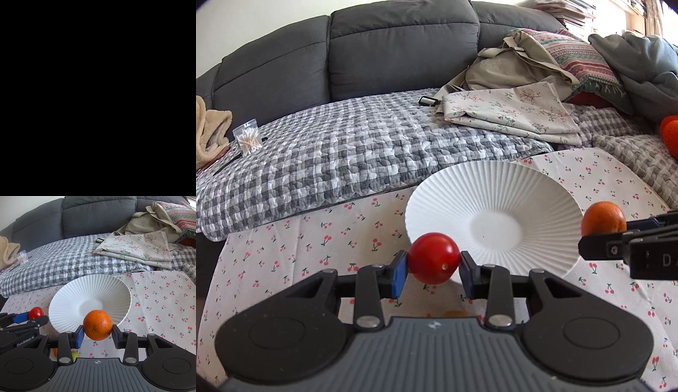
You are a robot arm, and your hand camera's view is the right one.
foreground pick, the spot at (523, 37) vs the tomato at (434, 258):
tomato at (434, 258)
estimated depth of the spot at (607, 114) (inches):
18.3
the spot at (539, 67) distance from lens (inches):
21.0
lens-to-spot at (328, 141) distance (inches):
14.7
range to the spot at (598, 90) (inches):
19.2
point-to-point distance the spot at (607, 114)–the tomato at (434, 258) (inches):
26.1
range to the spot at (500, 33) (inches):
28.3
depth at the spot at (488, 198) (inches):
12.2
